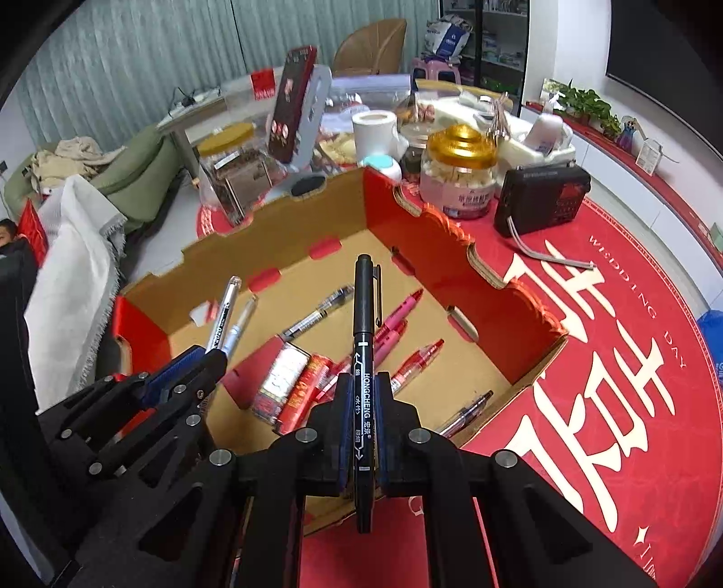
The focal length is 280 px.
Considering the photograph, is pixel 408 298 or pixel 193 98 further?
pixel 193 98

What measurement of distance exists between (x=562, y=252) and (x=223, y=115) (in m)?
1.272

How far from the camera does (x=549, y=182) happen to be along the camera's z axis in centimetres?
24.8

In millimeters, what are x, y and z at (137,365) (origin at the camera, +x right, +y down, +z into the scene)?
(-197, 48, 180)

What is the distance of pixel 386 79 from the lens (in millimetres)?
334

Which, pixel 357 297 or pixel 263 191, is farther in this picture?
pixel 263 191

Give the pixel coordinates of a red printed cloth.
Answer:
[609,362]

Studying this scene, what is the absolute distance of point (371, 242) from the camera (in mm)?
315

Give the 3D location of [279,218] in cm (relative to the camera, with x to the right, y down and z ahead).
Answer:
(-8.3, -9.0, 25.6)

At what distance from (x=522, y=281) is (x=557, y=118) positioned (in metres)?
0.212

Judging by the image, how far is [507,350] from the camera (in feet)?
0.648

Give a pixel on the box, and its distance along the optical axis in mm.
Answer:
(452, 253), 206 mm

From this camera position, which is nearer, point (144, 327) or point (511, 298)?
point (511, 298)

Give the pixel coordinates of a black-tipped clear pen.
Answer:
[316,317]

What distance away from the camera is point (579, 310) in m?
0.244

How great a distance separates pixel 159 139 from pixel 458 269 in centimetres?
194.0

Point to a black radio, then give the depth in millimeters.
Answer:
(542, 199), 266 millimeters

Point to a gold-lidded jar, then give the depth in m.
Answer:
[461,177], 0.284 m

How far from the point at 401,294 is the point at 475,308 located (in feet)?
0.268

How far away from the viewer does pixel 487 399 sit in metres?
0.202

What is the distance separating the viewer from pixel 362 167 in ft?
0.849

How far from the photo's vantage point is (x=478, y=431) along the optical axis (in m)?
0.123

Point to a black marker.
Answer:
[363, 326]
